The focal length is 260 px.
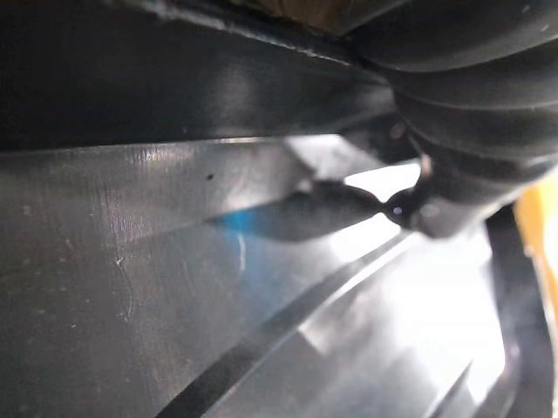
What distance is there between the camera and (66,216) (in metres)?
0.063

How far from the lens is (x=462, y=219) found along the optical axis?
0.429ft

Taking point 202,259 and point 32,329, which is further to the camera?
point 202,259

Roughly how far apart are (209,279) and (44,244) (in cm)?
4.1

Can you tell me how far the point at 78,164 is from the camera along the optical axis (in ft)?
0.213

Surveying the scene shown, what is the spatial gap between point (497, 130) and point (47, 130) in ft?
0.361

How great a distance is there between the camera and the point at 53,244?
61mm

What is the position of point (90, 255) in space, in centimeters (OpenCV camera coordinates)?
(-4.9, 1.0, 6.6)

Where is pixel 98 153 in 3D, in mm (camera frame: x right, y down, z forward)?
(-49, -16, 68)

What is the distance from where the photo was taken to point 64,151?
65 millimetres

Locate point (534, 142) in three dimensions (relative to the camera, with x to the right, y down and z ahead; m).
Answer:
(0.060, -0.018, 0.065)

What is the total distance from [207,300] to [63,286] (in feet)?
0.116

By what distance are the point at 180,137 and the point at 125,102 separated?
0.056 feet

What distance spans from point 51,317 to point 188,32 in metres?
0.068

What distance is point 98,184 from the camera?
66 mm

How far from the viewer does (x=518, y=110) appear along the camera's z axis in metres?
0.061

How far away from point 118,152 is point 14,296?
0.130 ft

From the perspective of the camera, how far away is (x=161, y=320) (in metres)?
0.074

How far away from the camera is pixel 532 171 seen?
75 mm
